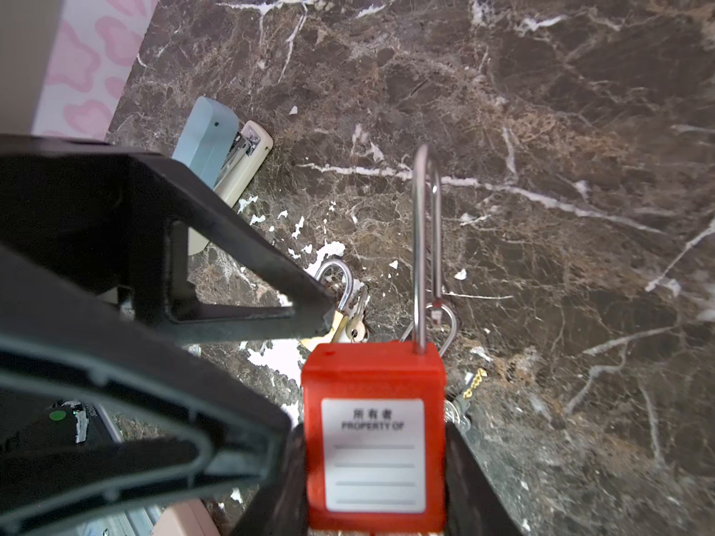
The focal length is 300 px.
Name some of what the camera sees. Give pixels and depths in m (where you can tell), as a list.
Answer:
- red padlock (375, 371): 0.078 m
- slick shackle (420, 241)

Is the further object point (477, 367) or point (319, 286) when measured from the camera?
point (477, 367)

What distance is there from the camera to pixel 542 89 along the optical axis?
20.2 centimetres

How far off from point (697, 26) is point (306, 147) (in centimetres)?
28.3

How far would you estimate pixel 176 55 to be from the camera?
43.5 cm

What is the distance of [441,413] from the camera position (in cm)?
7.8

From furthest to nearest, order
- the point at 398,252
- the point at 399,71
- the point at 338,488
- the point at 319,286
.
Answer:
the point at 399,71
the point at 398,252
the point at 319,286
the point at 338,488

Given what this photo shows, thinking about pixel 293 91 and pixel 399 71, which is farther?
pixel 293 91

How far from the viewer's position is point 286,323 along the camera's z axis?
10.9 cm

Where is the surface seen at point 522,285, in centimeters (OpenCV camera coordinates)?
(10.9, 1.1, 19.3)

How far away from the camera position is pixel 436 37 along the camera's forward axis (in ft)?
0.808

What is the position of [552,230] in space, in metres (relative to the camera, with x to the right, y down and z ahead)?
(0.127, -0.023, 0.189)

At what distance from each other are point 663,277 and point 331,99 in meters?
0.283

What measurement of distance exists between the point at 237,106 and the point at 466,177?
0.283 meters

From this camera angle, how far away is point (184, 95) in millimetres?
412

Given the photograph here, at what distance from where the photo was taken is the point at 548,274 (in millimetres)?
187

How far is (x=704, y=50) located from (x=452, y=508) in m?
0.263

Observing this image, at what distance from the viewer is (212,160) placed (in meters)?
0.291
